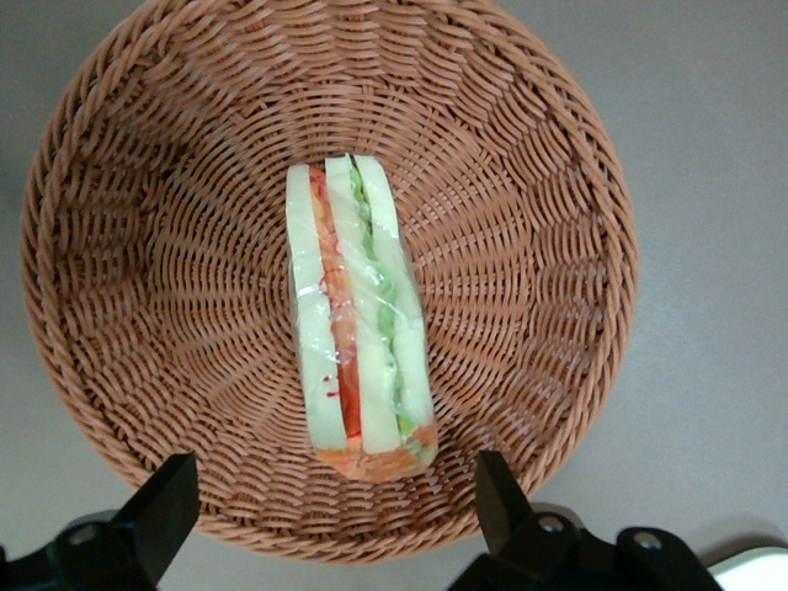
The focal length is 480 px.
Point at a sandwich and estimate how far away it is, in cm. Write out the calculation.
Pixel: (358, 320)
Edge pixels: (296, 325), (421, 311)
Apparent size = √((421 − 296)² + (325 − 311)²) = 126 px
Real size ≈ 4.8 cm
Depth = focal length × real size ÷ apparent size = 480 × 4.8 ÷ 126 = 18.3 cm
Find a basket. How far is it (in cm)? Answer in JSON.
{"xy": [161, 246], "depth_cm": 26.7}
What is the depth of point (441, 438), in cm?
28.7
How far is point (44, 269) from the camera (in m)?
0.225
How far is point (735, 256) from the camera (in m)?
0.271
